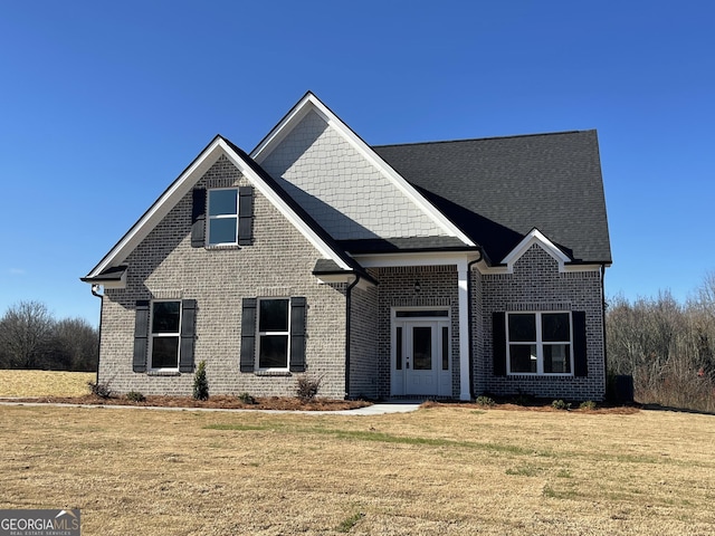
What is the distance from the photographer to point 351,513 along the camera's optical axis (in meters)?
5.77

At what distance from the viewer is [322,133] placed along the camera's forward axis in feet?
65.2

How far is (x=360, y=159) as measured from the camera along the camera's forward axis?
19406mm

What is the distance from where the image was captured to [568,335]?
19.0 meters

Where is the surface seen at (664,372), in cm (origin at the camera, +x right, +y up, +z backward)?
(1075, -366, -2414)

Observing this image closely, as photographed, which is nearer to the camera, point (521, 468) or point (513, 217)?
point (521, 468)

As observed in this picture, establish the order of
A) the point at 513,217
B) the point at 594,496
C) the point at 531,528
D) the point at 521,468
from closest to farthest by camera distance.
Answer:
the point at 531,528 < the point at 594,496 < the point at 521,468 < the point at 513,217

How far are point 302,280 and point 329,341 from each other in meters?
1.67

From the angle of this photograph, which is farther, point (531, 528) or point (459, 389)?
point (459, 389)

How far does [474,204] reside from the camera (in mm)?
21328

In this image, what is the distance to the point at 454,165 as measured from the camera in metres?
23.0

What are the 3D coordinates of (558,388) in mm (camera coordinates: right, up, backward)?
(5476, -3279, -18797)

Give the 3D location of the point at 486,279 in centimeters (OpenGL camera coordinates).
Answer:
(369, -34, -1970)

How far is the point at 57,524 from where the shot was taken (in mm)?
5379

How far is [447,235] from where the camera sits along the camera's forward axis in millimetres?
18016

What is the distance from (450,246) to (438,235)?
0.93m

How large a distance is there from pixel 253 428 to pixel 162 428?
147 cm

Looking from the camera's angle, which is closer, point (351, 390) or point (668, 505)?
point (668, 505)

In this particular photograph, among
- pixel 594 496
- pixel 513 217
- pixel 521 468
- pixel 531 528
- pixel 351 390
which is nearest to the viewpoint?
pixel 531 528

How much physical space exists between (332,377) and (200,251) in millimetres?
4899

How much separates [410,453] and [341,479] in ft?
6.43

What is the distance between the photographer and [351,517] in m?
5.62

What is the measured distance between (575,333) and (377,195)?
6604 mm
